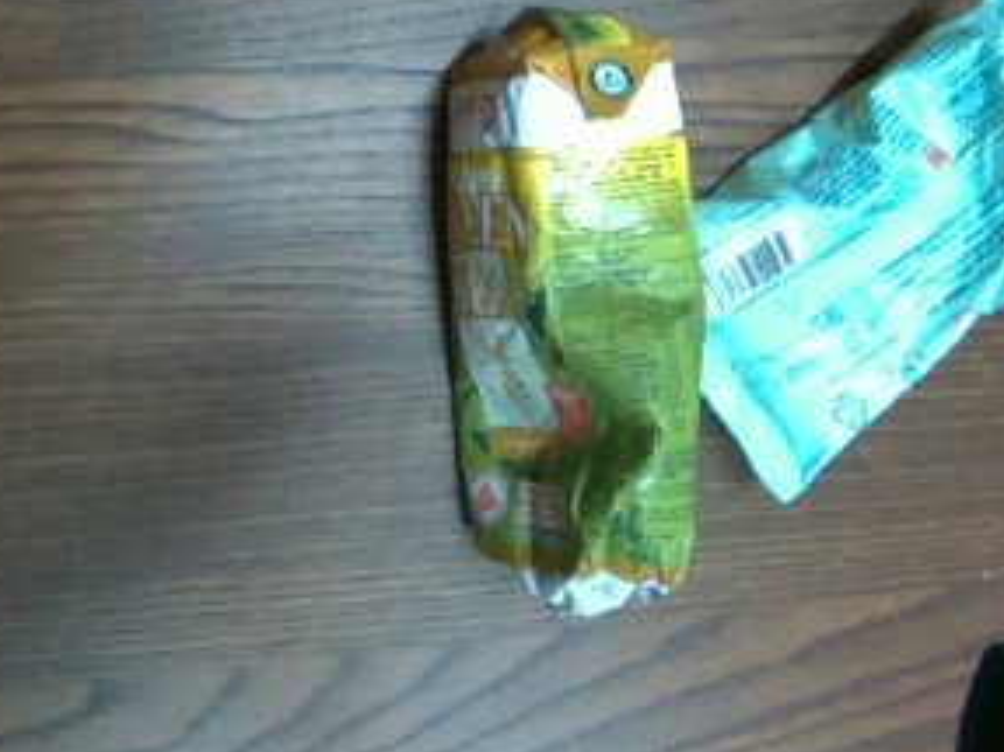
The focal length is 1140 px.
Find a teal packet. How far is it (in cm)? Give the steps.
Location: (935, 201)
Edge pixels: (809, 115), (963, 332)
Apparent size = √((963 − 809)² + (332 − 115)²) = 266 px
Physical size ≈ 7.1 cm
Depth = focal length × physical size ÷ apparent size = 1140 × 7.1 ÷ 266 = 30.4 cm
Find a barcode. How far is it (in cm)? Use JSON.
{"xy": [764, 264], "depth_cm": 29.4}
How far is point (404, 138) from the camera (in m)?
0.301
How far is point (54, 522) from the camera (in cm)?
30.2
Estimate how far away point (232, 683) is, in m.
0.314
